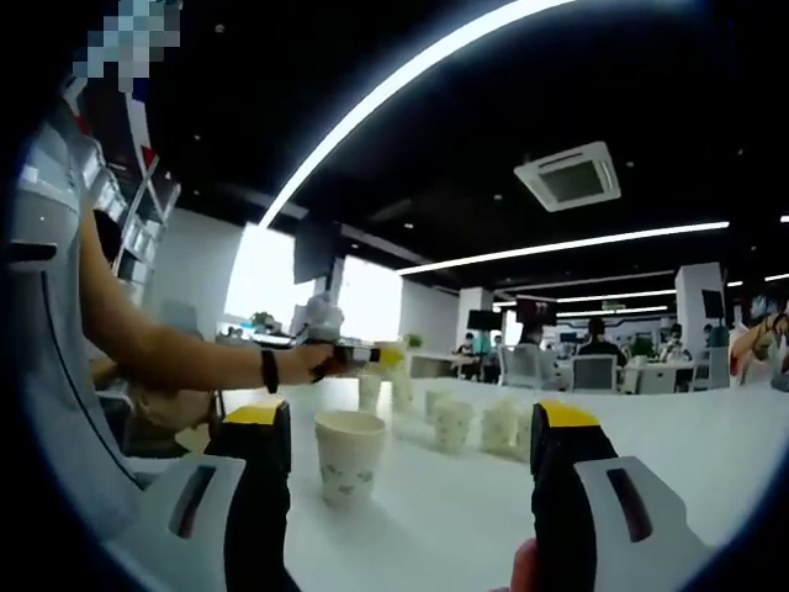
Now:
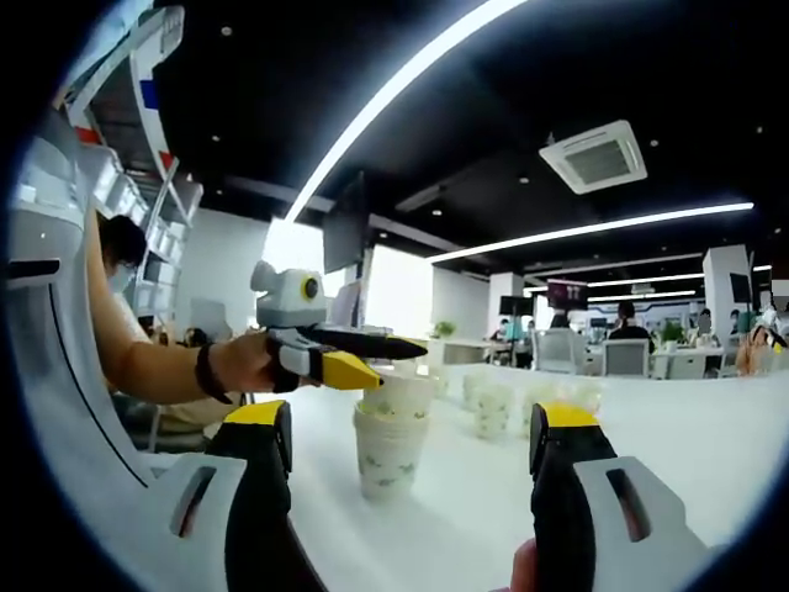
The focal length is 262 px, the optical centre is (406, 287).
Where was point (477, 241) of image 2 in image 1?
[448, 255]
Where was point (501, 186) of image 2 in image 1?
[474, 202]
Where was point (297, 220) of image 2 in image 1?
[271, 226]
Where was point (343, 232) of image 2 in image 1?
[315, 241]
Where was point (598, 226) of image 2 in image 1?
[570, 243]
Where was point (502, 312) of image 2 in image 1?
[470, 326]
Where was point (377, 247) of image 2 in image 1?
[348, 257]
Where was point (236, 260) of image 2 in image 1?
[208, 264]
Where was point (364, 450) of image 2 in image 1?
[325, 459]
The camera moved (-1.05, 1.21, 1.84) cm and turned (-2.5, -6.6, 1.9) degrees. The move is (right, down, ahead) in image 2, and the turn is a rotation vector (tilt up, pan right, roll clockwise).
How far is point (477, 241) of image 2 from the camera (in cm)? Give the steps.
Same point in image 1: (448, 255)
Lens distortion: small
Without the rotation = (448, 255) rotated by (2.5, 6.6, -1.9) degrees = (479, 240)
Parallax in x = 479 - 477 = 2 px, too small to triangulate
Depth by eye ≈ 518.6 cm
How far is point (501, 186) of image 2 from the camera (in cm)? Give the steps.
Same point in image 1: (474, 202)
Lens distortion: too large to triangulate
Depth by eye ≈ 310.9 cm
